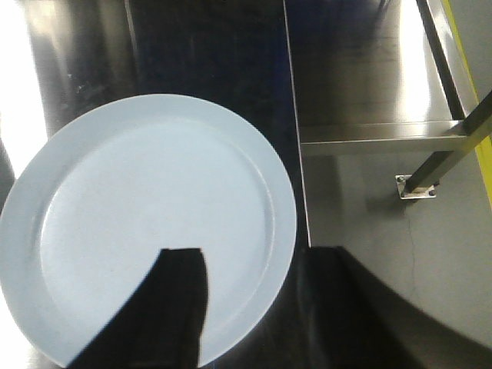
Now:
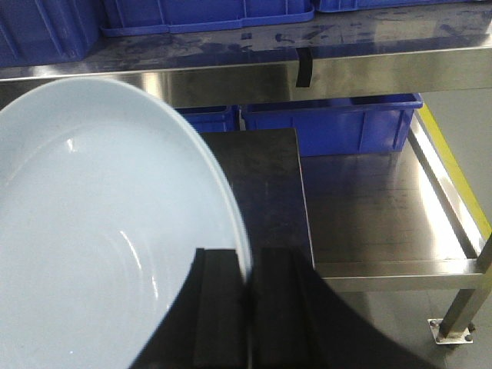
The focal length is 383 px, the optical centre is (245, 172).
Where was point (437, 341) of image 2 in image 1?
[402, 196]
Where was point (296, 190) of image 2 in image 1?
[279, 48]
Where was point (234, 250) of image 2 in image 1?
on the gripper
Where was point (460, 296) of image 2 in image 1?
[434, 157]
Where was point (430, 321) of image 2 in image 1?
[397, 178]
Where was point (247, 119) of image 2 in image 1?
out of view
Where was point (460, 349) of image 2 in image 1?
[422, 202]
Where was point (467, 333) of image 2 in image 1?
[431, 188]
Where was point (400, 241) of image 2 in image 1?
[384, 101]
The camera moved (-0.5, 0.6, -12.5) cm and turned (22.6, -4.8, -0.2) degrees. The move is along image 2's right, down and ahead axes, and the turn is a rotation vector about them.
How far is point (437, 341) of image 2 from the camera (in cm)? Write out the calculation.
In image 1: (402, 196)
Lens distortion: small
With the camera's turn undone = (402, 196) rotated by (-22.6, 4.8, 0.2) degrees = (462, 366)
Disparity in x = 462 - 437 = 25 px
Pixels from centre = 462 - 245 = 217 px
Depth = (focal length * move right - pixels from centre * move ahead) / disparity = (383 * (-0.5) - 217 * (-12.5)) / 25 = (-191.5 - (-2712.5)) / 25 = 2521 / 25 = 100.8 cm
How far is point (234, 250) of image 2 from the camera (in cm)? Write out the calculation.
In image 1: it moves with the camera, so can't triangulate
Depth by eye: about 11.3 cm
